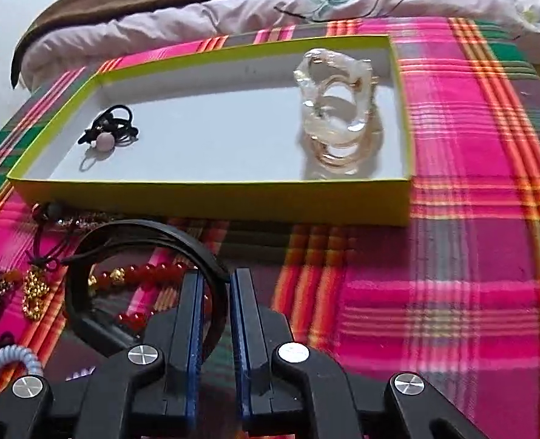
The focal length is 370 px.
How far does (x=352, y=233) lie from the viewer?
188mm

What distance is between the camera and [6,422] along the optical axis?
0.048m

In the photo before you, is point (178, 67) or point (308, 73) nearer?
point (308, 73)

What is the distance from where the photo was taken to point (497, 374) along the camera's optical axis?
126 millimetres

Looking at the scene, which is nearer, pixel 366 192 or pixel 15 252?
pixel 366 192

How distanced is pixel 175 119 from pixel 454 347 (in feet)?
0.828

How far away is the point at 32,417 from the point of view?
5.2 centimetres

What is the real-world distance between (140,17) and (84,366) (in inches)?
27.94

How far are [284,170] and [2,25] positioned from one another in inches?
64.82

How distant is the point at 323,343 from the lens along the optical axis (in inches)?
6.08

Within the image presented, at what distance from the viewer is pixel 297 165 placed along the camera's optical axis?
0.223 meters

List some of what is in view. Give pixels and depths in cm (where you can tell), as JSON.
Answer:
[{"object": "plaid cloth", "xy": [489, 266], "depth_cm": 15.8}, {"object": "black band", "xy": [94, 260]}, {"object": "yellow-green box", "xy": [216, 199], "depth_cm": 19.2}]

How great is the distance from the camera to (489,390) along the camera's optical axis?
0.123 meters

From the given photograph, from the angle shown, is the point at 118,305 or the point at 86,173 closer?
the point at 118,305

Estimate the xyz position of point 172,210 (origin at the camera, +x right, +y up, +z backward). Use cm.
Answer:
(-5.7, 0.5, -21.3)

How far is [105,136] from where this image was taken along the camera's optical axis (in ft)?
0.883

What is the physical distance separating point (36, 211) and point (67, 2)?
2.642ft

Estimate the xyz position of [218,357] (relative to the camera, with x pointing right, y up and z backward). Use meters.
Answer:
(-0.022, -0.063, -0.160)
